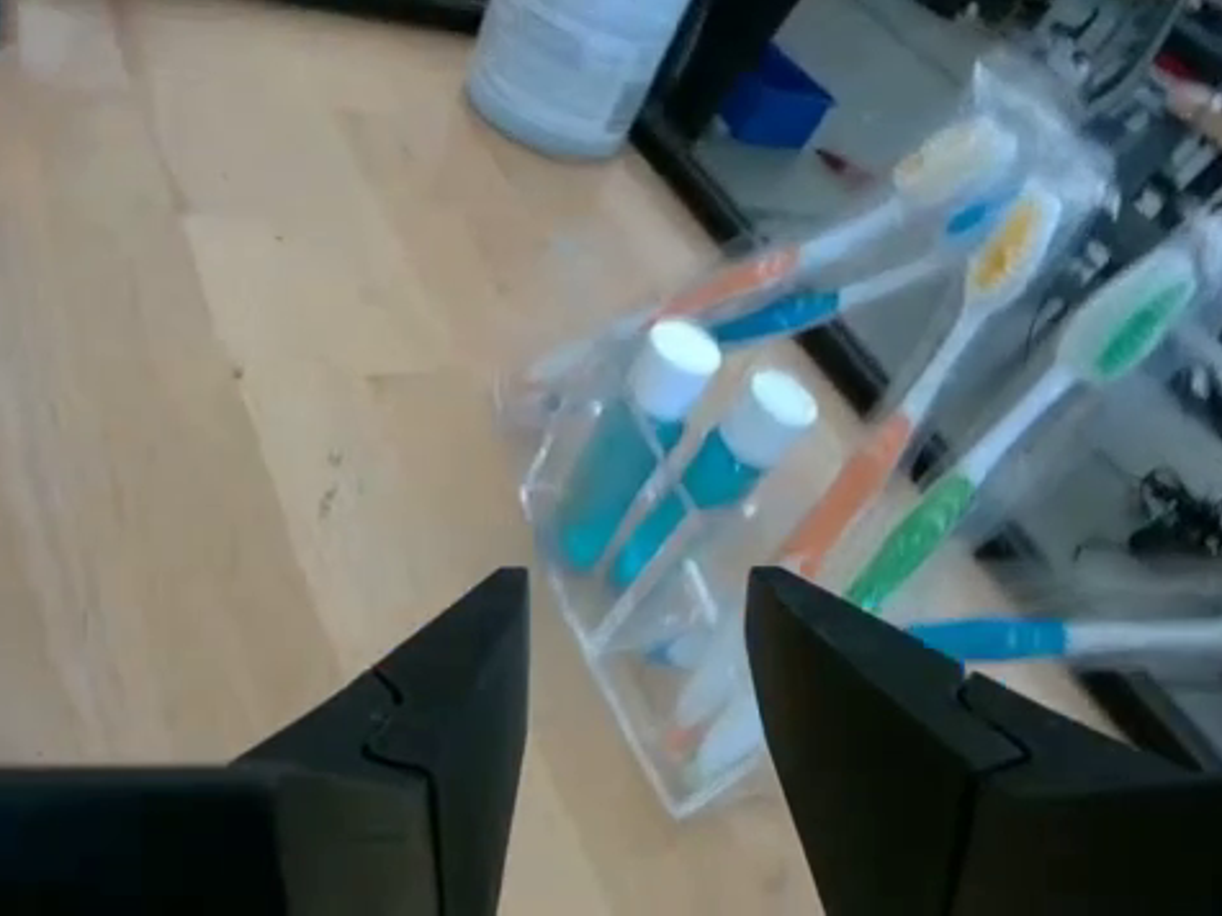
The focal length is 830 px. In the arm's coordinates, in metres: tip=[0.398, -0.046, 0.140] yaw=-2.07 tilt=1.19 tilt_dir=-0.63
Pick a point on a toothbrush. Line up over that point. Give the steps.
Toothbrush: at (1115, 328)
Going straight down, the gripper lands: below the picture
Error right in the picture ≈ 0.108 m
Error up in the picture ≈ 0.083 m
Picture right, in the arm's axes = (cos(yaw), sin(yaw)) = (cos(-2.07), sin(-2.07)) = (-0.479, -0.878)
Picture up, in the arm's axes = (-sin(yaw), cos(yaw)) = (0.878, -0.479)
Move = error right × picture right + error up × picture up = 0.108 × (-0.479, -0.878) + 0.083 × (0.878, -0.479) = (0.021, -0.135) m
Goal = tip + move = (0.398, -0.046) + (0.021, -0.135) = (0.419, -0.181) m
Length of the move = √(0.021² + (-0.135)²) = 0.137 m
Lined up before the move (within 0.02 m)? 0.137 ≥ 0.02, so no
